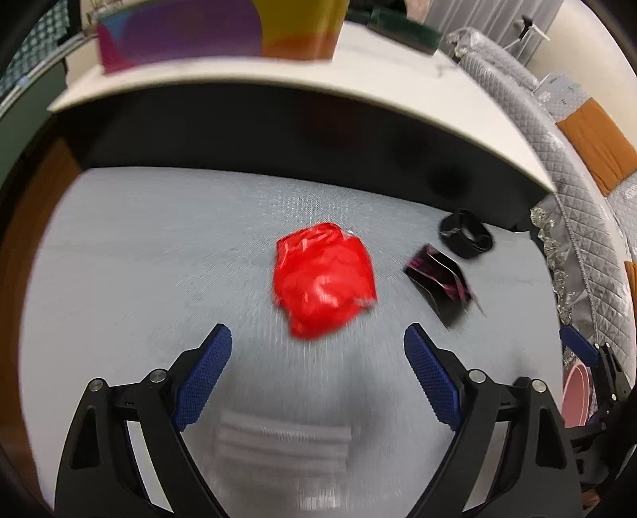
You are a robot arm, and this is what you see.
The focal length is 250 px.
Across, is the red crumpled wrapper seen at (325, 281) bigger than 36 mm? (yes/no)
Yes.

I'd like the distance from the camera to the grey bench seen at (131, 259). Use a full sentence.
Judging by eye, the grey bench seen at (131, 259) is 155 mm from the camera.

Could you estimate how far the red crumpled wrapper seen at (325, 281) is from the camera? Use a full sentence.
The red crumpled wrapper seen at (325, 281) sits 153 mm from the camera.

